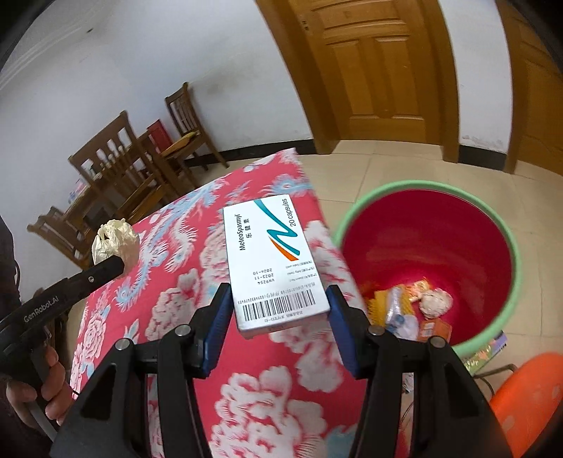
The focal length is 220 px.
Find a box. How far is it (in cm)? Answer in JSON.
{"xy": [278, 291], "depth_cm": 11.1}
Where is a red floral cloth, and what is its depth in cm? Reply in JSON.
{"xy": [290, 400], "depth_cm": 13.6}
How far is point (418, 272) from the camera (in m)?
0.38
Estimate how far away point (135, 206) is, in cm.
109.7
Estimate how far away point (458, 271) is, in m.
0.29
